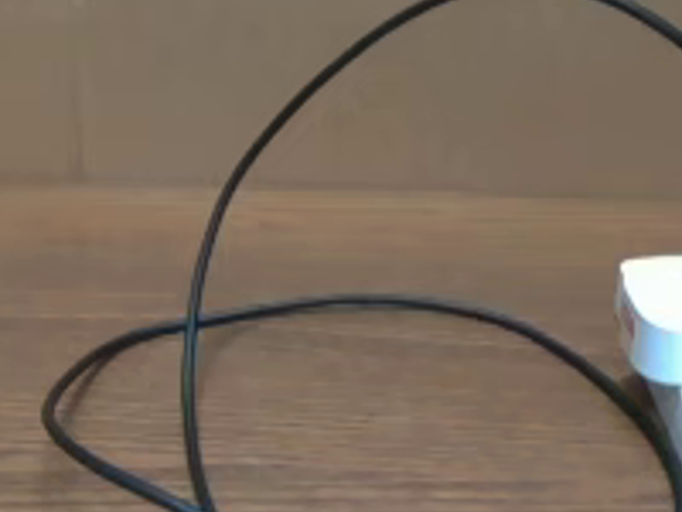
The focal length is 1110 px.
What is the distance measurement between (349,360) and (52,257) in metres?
0.175

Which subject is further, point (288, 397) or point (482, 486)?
point (288, 397)

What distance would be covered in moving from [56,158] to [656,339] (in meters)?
0.371

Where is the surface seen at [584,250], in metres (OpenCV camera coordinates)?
(0.121, -0.003, 0.568)

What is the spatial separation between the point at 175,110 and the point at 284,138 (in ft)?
0.209

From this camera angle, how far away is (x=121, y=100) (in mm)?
622

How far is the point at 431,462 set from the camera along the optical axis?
0.412 metres

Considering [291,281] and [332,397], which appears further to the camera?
[291,281]

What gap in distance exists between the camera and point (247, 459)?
41.0 centimetres

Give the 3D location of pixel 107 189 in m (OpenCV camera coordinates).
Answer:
(-0.135, -0.038, 0.630)

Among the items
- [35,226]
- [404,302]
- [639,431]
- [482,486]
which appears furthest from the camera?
[35,226]

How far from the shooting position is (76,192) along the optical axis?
2.049 ft

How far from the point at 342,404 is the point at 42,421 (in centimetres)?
11.8

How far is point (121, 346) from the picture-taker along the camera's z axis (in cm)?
47.5

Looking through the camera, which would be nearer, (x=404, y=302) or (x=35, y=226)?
(x=404, y=302)

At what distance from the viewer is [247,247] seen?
565mm

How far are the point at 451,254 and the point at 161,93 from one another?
18.9cm

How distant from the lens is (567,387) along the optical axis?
0.458m

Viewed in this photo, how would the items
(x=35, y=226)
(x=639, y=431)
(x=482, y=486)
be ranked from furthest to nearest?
(x=35, y=226)
(x=639, y=431)
(x=482, y=486)

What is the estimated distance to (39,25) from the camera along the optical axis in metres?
0.605

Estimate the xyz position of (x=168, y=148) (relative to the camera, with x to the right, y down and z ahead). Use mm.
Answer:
(-100, -62, 633)

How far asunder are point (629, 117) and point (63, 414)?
1.148 ft

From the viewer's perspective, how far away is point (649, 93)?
608 mm
